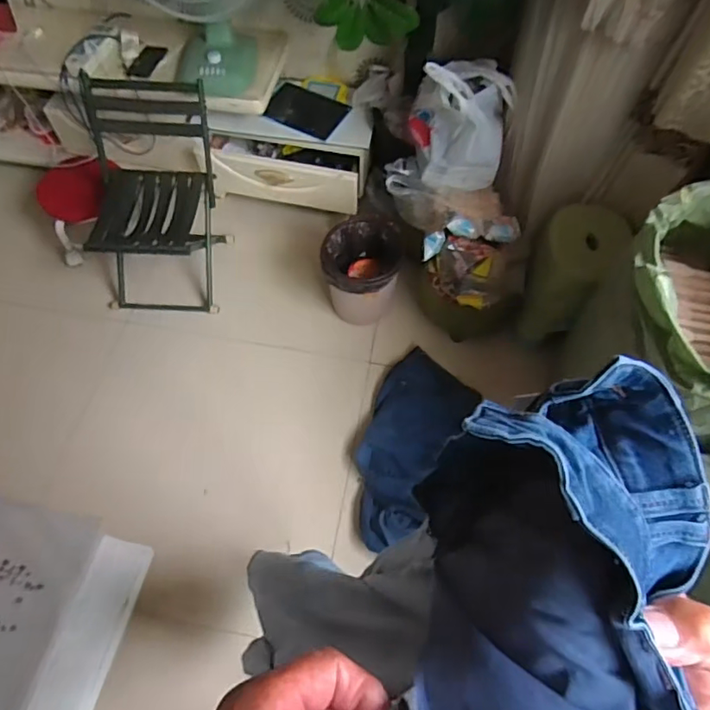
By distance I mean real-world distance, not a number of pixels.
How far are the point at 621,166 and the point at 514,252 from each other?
371 millimetres

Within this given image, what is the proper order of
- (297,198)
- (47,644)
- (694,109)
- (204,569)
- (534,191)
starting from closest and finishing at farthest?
(47,644) < (694,109) < (204,569) < (534,191) < (297,198)

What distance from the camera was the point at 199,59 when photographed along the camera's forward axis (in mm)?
1666

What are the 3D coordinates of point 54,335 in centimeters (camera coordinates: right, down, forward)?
(-94.2, -6.1, 167.8)

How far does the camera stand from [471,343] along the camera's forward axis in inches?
69.48

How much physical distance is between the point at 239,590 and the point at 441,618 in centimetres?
120.6

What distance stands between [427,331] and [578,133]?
2.350 ft

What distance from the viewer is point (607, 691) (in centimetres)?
24.2

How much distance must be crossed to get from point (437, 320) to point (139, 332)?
987mm

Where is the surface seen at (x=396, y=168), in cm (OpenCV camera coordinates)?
(12.7, -56.3, 161.6)

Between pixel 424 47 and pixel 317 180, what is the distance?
52.4cm

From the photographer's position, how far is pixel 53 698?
3.300ft

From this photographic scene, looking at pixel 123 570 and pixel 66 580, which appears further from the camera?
pixel 123 570

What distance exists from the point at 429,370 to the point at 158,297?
3.218 ft

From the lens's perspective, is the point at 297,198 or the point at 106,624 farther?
the point at 297,198

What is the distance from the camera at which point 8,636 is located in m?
0.944

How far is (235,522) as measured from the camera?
4.798 feet

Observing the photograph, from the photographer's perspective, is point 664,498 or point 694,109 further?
point 694,109

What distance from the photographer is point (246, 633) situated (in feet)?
4.367

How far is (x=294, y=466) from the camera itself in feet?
5.030

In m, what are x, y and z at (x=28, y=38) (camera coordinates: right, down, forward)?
(-1.067, -1.033, 1.745)

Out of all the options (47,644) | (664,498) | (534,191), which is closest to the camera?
(664,498)

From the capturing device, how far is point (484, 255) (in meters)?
1.534
